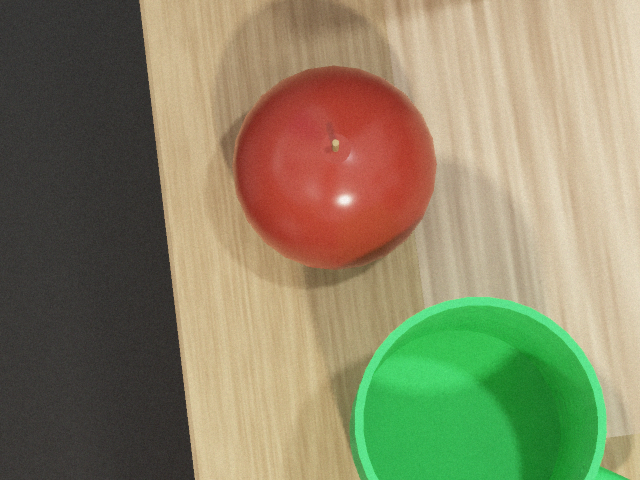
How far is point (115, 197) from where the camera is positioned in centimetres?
137.9

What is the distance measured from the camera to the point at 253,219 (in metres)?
0.640

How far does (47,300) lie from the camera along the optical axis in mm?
1366

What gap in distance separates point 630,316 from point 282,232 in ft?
0.507

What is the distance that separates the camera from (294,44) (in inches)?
27.50

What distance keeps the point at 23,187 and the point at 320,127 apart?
801 mm

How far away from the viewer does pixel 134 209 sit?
137.8 centimetres

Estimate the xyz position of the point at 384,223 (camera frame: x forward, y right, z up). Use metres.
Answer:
(0.626, 0.024, 0.006)

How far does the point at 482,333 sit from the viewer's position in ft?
2.218

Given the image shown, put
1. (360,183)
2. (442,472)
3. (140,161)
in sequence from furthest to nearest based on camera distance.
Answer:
(140,161) > (442,472) > (360,183)

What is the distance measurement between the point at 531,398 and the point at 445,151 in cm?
10.8

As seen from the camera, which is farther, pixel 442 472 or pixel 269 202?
pixel 442 472

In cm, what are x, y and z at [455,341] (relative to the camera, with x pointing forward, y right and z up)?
(67.5, 5.5, -4.1)

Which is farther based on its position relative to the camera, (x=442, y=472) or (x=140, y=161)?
(x=140, y=161)

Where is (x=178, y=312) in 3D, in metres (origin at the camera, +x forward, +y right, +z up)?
(0.682, -0.058, -0.030)

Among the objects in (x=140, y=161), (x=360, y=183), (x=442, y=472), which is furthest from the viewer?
(x=140, y=161)

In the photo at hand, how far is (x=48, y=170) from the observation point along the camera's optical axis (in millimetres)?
1383

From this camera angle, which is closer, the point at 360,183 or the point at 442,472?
the point at 360,183

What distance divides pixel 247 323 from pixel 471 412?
98 mm

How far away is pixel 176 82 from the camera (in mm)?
696

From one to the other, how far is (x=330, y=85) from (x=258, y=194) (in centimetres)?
4.9

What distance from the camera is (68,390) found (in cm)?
135.5

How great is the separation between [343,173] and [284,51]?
0.333 feet
